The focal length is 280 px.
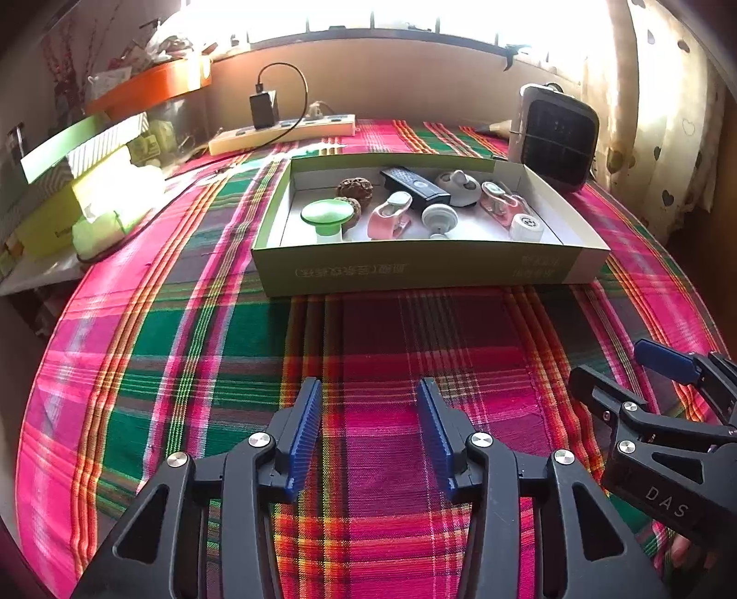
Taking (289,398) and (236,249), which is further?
(236,249)

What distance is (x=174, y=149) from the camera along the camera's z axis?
416 mm

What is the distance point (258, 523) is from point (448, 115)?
0.707 meters

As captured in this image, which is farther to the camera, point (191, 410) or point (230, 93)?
point (230, 93)

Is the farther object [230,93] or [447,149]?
[230,93]

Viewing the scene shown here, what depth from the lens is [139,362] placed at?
13.3cm

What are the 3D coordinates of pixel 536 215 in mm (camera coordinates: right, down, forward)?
(165, -85, 237)

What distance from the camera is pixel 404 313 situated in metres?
0.158

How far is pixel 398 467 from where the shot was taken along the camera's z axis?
0.102 meters

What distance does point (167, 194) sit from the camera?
0.958ft

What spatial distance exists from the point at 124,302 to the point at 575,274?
0.346 meters

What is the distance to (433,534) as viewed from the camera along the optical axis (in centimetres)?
8.1

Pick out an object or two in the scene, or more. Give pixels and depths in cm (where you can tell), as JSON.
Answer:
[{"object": "charger", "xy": [263, 110], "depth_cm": 37.5}, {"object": "grey plug", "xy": [438, 217], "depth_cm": 19.1}, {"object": "orange tray", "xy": [157, 82]}, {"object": "green knob", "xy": [325, 217], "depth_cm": 16.4}, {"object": "pink clip", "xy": [390, 217], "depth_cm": 18.2}, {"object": "black remote", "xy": [415, 184], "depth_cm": 21.6}]

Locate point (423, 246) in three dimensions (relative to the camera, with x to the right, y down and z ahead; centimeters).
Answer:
(2.8, -2.7, 14.2)

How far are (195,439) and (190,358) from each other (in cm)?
4.9

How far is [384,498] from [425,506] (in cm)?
1.7

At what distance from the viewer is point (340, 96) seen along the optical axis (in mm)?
507

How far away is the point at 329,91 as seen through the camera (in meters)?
0.497
